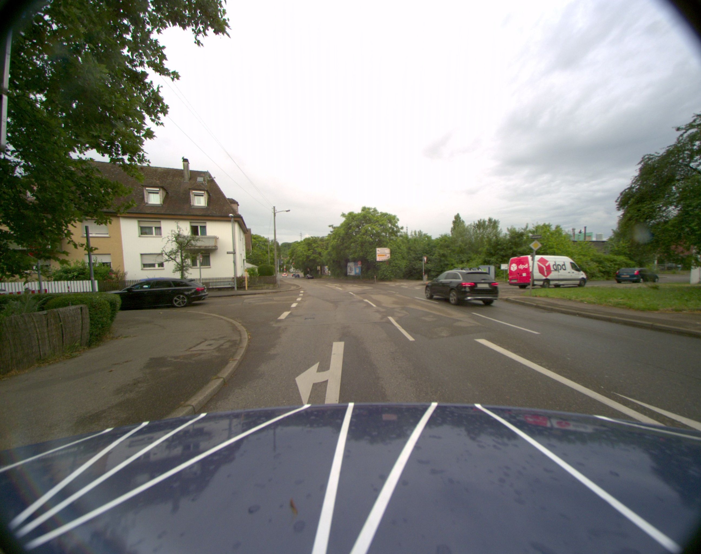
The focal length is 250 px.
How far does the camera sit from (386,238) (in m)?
36.5

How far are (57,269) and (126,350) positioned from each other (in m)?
2.60

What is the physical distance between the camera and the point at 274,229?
3117 cm

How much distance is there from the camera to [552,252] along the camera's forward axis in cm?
2897

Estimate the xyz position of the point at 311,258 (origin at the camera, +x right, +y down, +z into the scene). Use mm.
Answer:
(-11674, -6155, 70402)

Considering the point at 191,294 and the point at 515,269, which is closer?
the point at 191,294

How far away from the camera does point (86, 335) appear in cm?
493

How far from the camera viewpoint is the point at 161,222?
21.6m

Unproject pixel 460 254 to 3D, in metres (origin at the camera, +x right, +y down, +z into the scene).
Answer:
(16.79, -3.91, 38.21)

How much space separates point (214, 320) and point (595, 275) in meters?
44.0

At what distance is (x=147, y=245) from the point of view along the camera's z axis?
21422 millimetres

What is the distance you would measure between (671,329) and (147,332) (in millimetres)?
14115

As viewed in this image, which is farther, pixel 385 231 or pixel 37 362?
pixel 385 231

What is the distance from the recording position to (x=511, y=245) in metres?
32.5

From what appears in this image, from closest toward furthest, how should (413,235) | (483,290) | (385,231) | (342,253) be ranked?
(483,290) → (385,231) → (342,253) → (413,235)

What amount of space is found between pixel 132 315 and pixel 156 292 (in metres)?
2.27

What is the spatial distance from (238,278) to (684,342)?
22.8m

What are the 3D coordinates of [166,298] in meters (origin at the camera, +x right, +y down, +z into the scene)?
(-9.08, 0.91, 12.07)

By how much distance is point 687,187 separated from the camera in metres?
8.95

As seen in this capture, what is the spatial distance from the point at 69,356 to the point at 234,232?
20879mm

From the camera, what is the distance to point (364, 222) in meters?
36.7

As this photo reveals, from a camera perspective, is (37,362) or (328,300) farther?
(328,300)

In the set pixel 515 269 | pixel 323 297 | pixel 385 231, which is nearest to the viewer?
pixel 323 297
